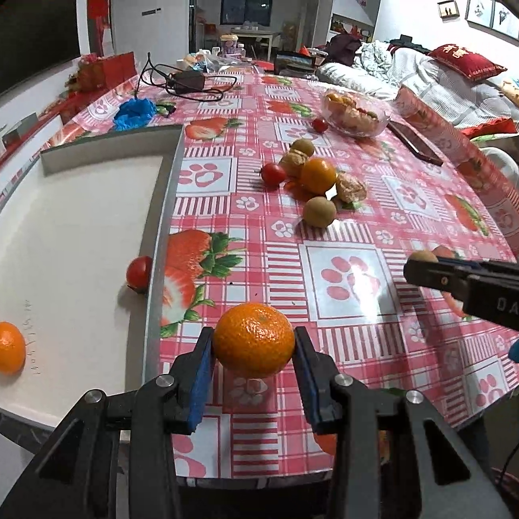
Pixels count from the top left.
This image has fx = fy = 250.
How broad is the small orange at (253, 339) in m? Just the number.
0.035
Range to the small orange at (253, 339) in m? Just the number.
0.097
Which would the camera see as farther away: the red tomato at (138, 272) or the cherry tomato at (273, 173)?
cherry tomato
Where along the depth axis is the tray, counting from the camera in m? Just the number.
0.194
